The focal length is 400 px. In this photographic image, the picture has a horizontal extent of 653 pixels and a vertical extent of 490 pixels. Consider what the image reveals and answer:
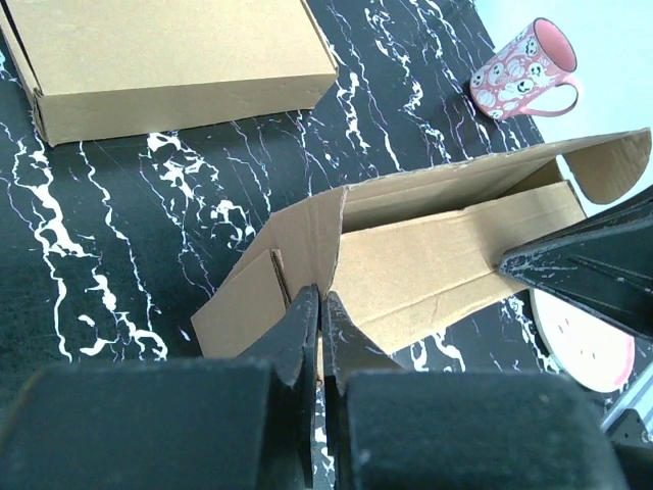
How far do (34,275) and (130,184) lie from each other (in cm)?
9.8

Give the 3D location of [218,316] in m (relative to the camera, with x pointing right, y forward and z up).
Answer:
(-0.070, 0.257, -0.044)

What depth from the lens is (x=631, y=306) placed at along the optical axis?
0.204 metres

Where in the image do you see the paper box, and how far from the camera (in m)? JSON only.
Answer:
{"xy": [439, 255], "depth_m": 0.211}

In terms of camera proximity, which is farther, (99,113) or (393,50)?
(393,50)

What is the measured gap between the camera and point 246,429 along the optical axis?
0.034 meters

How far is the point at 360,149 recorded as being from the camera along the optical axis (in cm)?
46.2

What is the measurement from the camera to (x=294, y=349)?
3.45 inches

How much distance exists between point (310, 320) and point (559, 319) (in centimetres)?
52.2

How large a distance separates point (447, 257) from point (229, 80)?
0.783 feet

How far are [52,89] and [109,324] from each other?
16.5cm

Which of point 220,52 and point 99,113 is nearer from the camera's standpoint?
point 99,113

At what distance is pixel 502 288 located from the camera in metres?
0.230

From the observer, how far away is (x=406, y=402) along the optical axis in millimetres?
32

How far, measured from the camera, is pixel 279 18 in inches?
15.02

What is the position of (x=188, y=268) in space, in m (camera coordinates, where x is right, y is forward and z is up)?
(-0.115, 0.328, -0.017)

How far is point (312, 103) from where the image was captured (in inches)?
17.19

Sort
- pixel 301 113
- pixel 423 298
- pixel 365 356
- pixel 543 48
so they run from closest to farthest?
pixel 365 356, pixel 423 298, pixel 301 113, pixel 543 48
